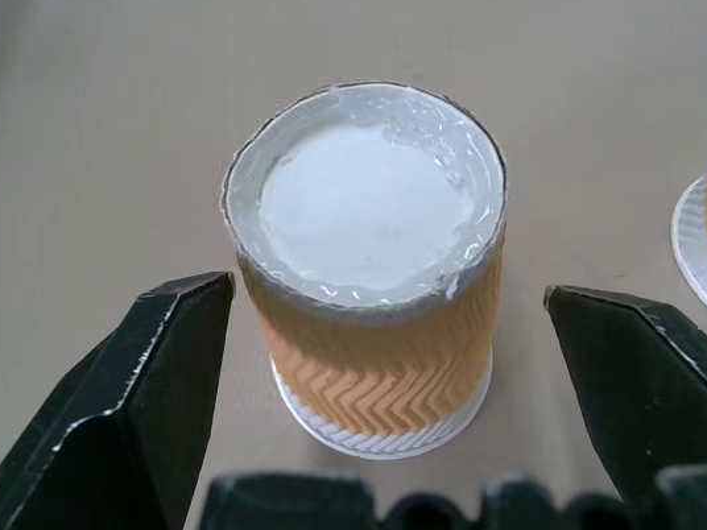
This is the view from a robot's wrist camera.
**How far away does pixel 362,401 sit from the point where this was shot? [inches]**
I'd say 4.6 in.

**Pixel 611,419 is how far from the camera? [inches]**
About 3.2 in from the camera.

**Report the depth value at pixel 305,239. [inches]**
3.7 in.

